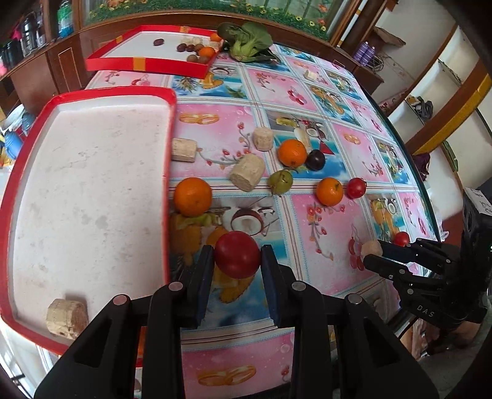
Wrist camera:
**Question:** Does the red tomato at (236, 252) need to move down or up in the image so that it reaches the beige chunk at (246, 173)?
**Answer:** Up.

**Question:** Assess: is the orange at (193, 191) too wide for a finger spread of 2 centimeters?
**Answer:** Yep.

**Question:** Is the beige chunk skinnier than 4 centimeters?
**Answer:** Yep.

